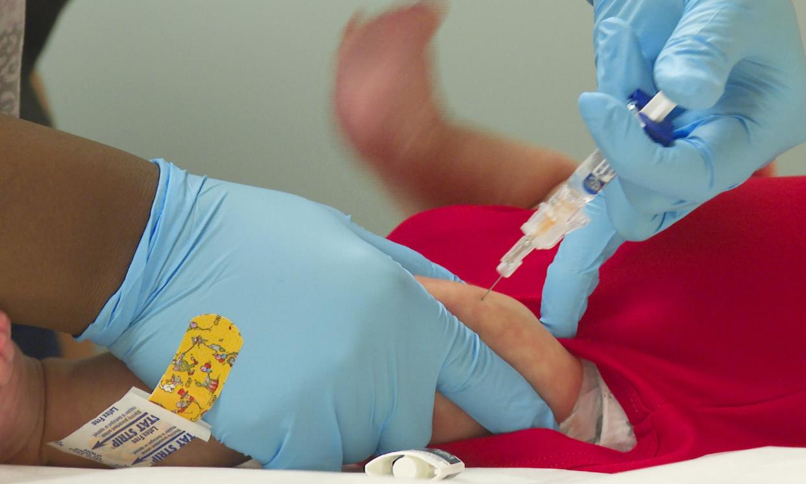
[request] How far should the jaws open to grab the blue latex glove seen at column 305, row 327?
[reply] 10.6 cm or so.
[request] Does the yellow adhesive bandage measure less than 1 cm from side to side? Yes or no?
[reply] No
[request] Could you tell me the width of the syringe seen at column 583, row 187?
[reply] I'd say 1.3 cm.
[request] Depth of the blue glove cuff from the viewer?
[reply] It's roughly 44.0 cm from the lens.
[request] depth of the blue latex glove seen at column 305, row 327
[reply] I'd say 43.4 cm.
